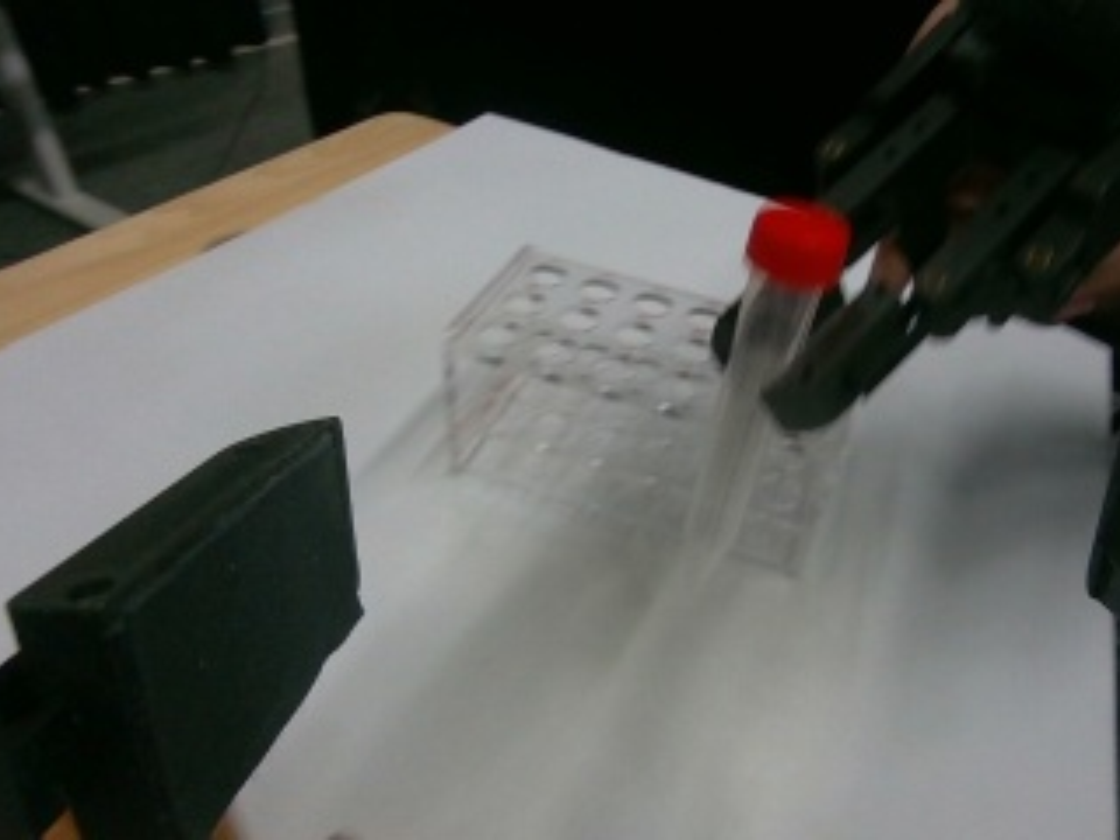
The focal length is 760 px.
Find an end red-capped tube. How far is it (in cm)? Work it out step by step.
Location: (796, 232)
Opposite edges: (755, 229), (845, 259)
Size in pixels = √((845 - 755)² + (259 - 229)²) = 95 px
Real size ≈ 2.1 cm
Depth = focal length × real size / size in pixels = 760 × 2.1 / 95 = 16.8 cm
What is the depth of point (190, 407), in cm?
34.2
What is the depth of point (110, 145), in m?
1.809
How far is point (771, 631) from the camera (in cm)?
29.1
